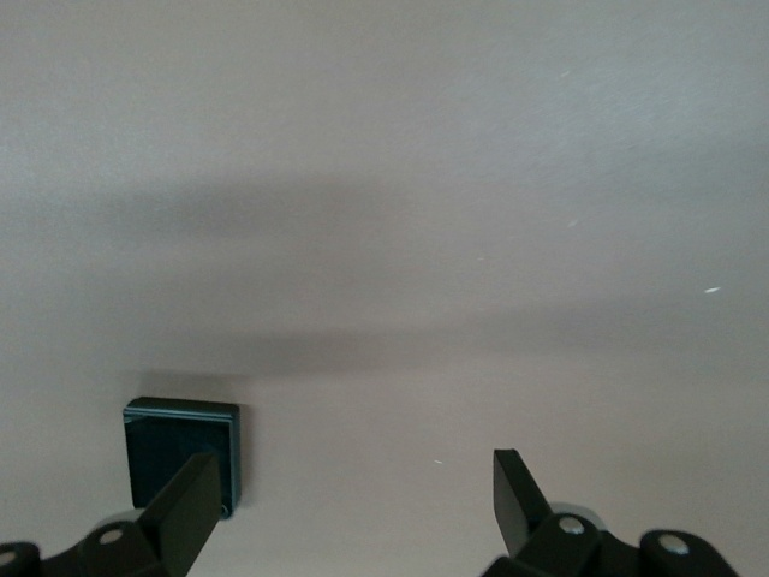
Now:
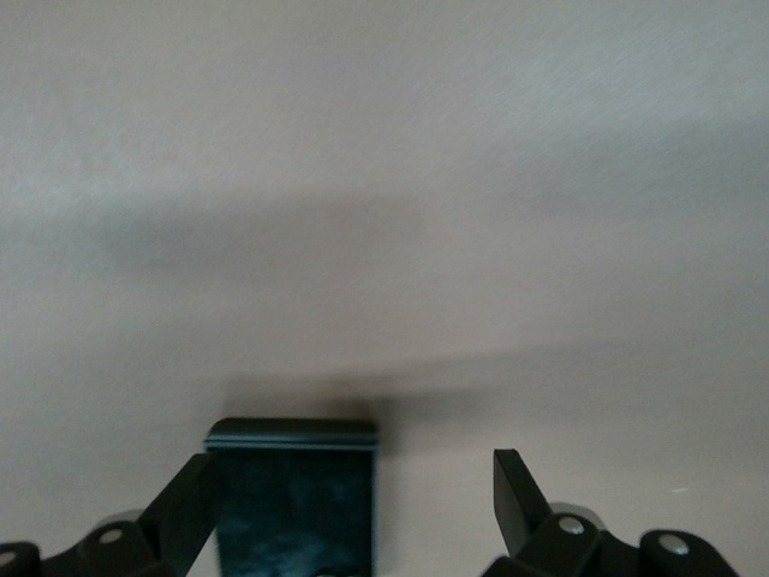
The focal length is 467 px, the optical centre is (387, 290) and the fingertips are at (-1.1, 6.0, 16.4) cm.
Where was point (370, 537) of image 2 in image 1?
[230, 482]
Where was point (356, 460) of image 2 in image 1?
[218, 428]
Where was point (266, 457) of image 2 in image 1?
[165, 423]
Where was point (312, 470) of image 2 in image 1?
[192, 433]
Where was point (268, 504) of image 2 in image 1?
[164, 454]
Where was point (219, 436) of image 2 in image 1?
[135, 408]
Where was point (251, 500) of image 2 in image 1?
[153, 451]
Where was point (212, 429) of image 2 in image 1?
[130, 403]
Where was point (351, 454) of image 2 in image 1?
[217, 424]
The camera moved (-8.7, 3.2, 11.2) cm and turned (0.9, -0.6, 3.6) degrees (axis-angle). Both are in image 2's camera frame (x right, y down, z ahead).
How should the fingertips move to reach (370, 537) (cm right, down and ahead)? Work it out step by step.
In image 1: (230, 482)
Lens distortion: small
Without the rotation = (230, 482) rotated by (-0.9, 0.6, -3.6) degrees = (247, 499)
Shift in x = 247 - 370 = -123 px
Pixels from centre = 247 - 387 = -140 px
Depth = (focal length * move right - pixels from centre * move ahead) / shift = (467 * (-8.7) - (-140) * 11.2) / (-123) = (-4062.9 - (-1568)) / (-123) = -2494.9 / (-123) = 20.3 cm
Right of the camera = (x - centre x) * depth / focal length = (370 - 387) * 20.3 / 467 = -0.7 cm
Down from the camera = (y - centre y) * depth / focal length = (537 - 290) * 20.3 / 467 = 10.7 cm
From the fingertips = (right, down, depth) - fingertips = (-0.7, 10.7, 20.3) - (-1.1, 6.0, 16.4) = (0.4, 4.7, 3.9) cm
Would the fingertips close on that exact spot? no
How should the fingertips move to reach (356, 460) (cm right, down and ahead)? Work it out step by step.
In image 1: (218, 428)
Lens distortion: small
Without the rotation = (218, 428) rotated by (-0.9, 0.6, -3.6) degrees = (232, 446)
Shift in x = 232 - 356 = -124 px
Pixels from centre = 232 - 387 = -155 px
Depth = (focal length * move right - pixels from centre * move ahead) / shift = (467 * (-8.7) - (-155) * 11.2) / (-124) = (-4062.9 - (-1736)) / (-124) = -2326.9 / (-124) = 18.8 cm
Right of the camera = (x - centre x) * depth / focal length = (356 - 387) * 18.8 / 467 = -1.2 cm
Down from the camera = (y - centre y) * depth / focal length = (460 - 290) * 18.8 / 467 = 6.8 cm
From the fingertips = (right, down, depth) - fingertips = (-1.2, 6.8, 18.8) - (-1.1, 6.0, 16.4) = (-0.1, 0.8, 2.4) cm
Would the fingertips close on that exact spot? no
